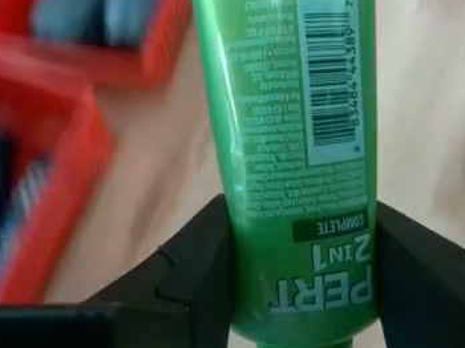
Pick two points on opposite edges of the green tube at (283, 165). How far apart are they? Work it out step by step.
Actual size: about 3.2 cm
Endpoints: (220, 167), (377, 164)
Size in pixels = sqrt((377 - 220)^2 + (167 - 164)^2) = 157 px
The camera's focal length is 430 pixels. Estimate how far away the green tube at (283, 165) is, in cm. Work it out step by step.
Distance from the camera = focal length * actual size / size in pixels = 430 * 3.2 / 157 = 8.8 cm
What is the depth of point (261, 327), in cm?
8.6
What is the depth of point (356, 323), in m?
0.086
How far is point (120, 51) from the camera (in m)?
0.264
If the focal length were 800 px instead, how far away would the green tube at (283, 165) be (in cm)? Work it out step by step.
Distance from the camera = focal length * actual size / size in pixels = 800 * 3.2 / 157 = 16.3 cm
